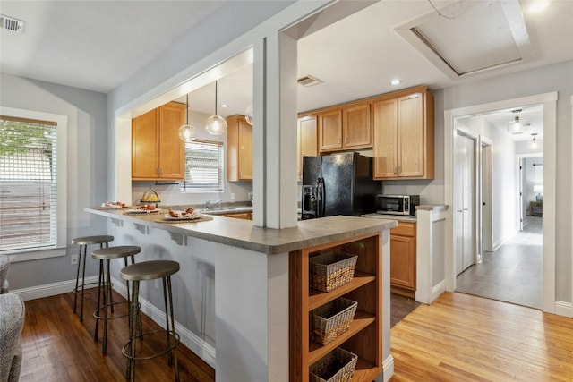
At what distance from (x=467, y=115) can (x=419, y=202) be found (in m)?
1.17

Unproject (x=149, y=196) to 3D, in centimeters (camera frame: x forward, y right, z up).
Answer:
(407, -189, -7)

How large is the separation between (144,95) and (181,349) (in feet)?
7.80

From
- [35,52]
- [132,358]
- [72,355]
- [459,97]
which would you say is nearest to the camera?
[132,358]

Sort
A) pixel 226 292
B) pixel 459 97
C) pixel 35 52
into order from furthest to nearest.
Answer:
pixel 459 97 → pixel 35 52 → pixel 226 292

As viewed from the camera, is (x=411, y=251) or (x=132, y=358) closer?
(x=132, y=358)

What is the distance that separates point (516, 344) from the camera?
7.66 feet

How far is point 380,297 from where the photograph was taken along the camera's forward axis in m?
1.86

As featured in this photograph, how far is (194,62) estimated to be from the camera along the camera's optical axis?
7.52 feet

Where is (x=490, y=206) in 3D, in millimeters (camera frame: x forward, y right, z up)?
(5391, 3735, -279)

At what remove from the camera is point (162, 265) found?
2.02 metres

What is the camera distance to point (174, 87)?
8.29ft

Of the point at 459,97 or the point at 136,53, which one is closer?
the point at 136,53

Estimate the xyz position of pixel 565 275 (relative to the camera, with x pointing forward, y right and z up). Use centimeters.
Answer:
(288, 274, -83)

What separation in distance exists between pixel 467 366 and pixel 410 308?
1048mm

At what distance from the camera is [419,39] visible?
243cm

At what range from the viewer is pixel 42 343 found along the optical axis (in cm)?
236

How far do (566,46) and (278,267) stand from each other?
3.24m

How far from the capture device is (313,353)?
147 centimetres

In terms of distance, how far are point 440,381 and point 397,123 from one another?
2803mm

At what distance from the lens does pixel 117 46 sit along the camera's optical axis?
2.63 meters

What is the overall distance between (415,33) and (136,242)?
3.22 metres

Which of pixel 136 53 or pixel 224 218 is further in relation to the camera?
pixel 136 53
